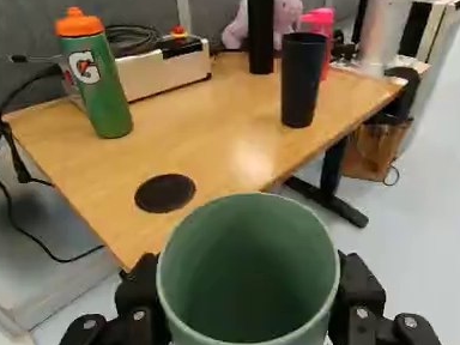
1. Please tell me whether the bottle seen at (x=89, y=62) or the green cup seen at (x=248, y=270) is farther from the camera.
the bottle
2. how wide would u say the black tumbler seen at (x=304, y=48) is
approx. 70 millimetres
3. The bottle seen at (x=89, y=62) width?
approx. 76 millimetres
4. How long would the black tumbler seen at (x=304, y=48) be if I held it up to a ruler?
approx. 181 millimetres
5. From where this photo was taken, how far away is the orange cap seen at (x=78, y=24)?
approx. 441 millimetres
